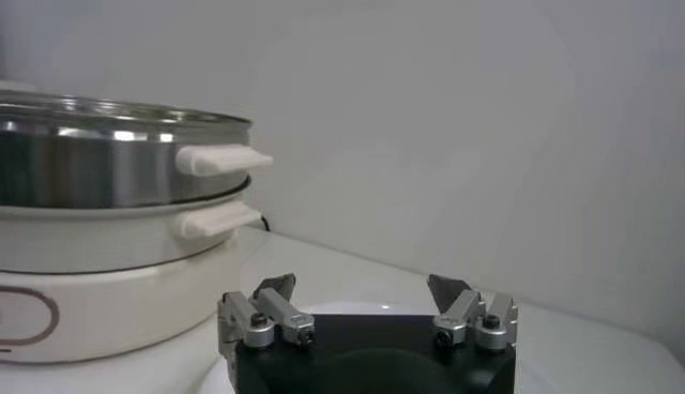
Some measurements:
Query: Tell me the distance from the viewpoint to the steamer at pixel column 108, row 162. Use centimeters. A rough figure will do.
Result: 27
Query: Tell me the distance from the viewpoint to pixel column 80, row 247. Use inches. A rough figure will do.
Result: 11
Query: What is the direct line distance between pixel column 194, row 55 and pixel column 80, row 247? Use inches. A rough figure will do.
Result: 21
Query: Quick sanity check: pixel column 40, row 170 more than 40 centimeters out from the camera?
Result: nope
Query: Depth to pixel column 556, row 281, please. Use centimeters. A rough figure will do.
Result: 51
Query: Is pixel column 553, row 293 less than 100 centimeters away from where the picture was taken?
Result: yep
